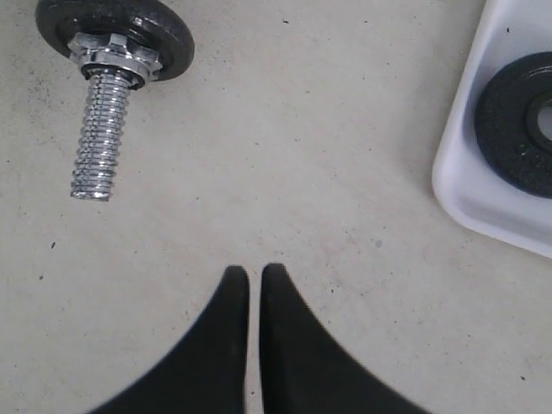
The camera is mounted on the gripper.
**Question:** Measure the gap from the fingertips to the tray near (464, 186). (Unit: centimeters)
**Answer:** 21.6 centimeters

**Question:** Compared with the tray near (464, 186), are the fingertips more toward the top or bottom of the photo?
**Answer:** bottom

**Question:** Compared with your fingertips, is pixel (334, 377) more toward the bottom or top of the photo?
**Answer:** bottom

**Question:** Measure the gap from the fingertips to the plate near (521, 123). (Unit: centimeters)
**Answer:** 23.7 centimeters

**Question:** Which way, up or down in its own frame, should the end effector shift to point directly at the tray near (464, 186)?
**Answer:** down

